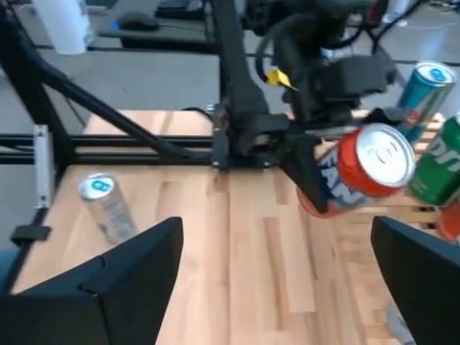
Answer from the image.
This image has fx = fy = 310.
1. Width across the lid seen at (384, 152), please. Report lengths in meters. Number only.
0.054
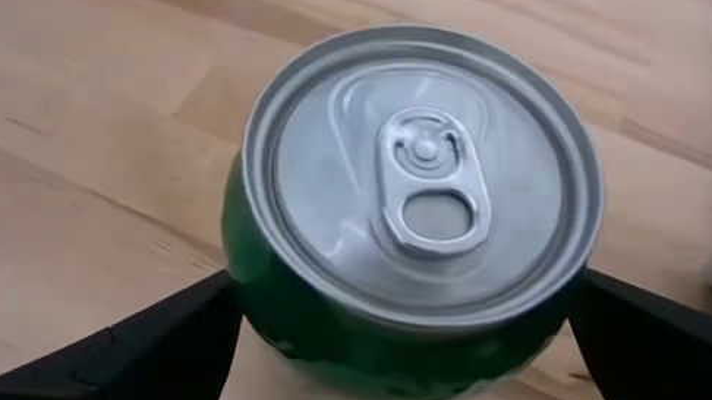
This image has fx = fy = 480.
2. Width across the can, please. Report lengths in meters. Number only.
0.057
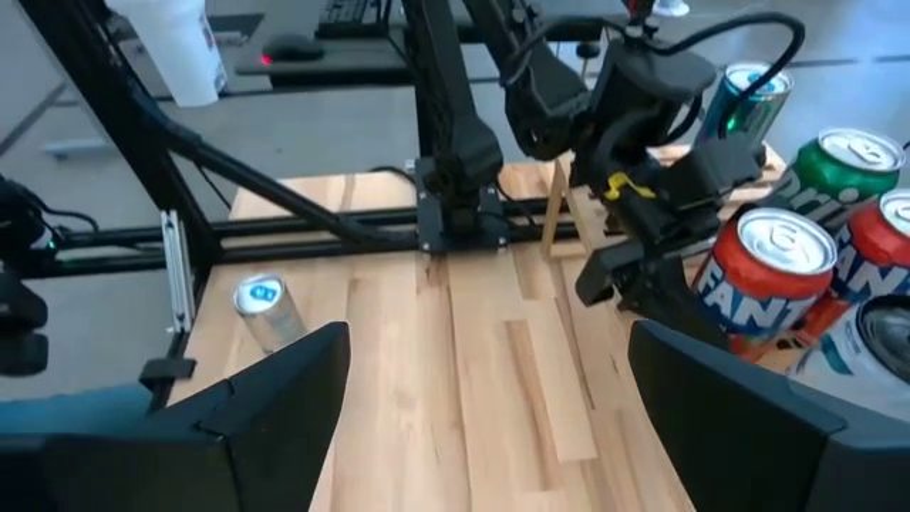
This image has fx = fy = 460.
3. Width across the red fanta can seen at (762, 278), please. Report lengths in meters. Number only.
0.081
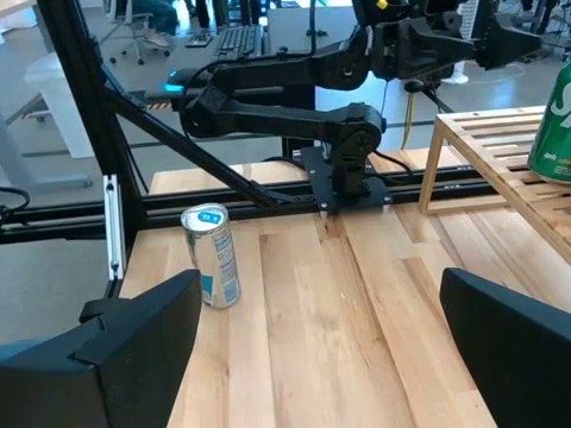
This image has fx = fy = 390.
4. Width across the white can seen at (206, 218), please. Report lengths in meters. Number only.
0.048
